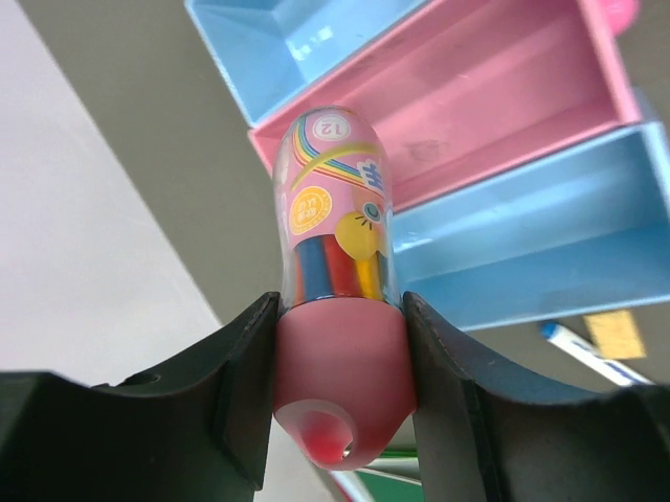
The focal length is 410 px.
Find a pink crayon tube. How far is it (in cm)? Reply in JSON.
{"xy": [345, 397], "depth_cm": 10.3}
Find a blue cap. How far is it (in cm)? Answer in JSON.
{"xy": [548, 329], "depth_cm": 26.6}
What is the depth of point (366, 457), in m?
0.11
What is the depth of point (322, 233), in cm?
13.2
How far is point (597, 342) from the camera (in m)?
0.25
